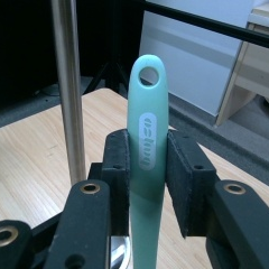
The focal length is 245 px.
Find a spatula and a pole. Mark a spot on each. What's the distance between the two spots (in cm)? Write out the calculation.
Spatula: pixel (147, 147), depth ~ 10.1 cm
Pole: pixel (69, 84), depth ~ 20.1 cm
Difference in the image plane ~ 7.2 cm
Depth difference = 20.1 - 10.1 = 10.0 cm
Distance = sqrt(difference in the image plane**2 + depth difference**2) = sqrt(7.2**2 + 10.0**2) = 12.3 cm
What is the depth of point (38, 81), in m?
1.696
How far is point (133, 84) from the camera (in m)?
0.095
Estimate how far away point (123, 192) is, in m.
0.077
